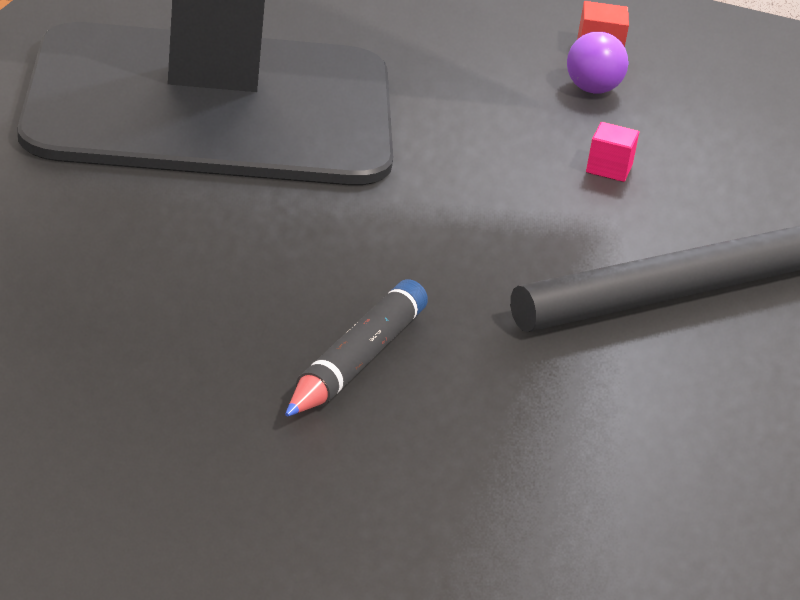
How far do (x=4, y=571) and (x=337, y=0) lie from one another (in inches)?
24.77

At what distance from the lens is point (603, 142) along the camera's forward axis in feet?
3.831

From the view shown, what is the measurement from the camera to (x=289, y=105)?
119.0cm

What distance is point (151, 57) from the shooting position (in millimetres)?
1223

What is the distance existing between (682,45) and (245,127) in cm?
35.5

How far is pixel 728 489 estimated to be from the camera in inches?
36.69

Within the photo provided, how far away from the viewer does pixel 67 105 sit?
3.797 ft

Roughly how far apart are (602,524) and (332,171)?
32.0 cm

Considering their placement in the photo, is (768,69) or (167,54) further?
(768,69)

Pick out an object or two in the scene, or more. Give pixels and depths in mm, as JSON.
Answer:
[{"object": "marker", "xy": [358, 346], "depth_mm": 966}]

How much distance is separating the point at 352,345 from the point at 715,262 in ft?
0.736

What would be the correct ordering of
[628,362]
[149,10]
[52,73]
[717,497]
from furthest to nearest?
[149,10]
[52,73]
[628,362]
[717,497]

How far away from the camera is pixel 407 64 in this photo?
1279mm

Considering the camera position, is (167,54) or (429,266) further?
(167,54)

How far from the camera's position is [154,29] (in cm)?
125.7

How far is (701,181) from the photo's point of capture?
119.0 cm

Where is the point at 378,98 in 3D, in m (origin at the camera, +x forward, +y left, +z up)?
(1.211, 0.013, 0.125)

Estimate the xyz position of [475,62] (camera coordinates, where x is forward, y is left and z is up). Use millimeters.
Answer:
(1293, -50, 158)
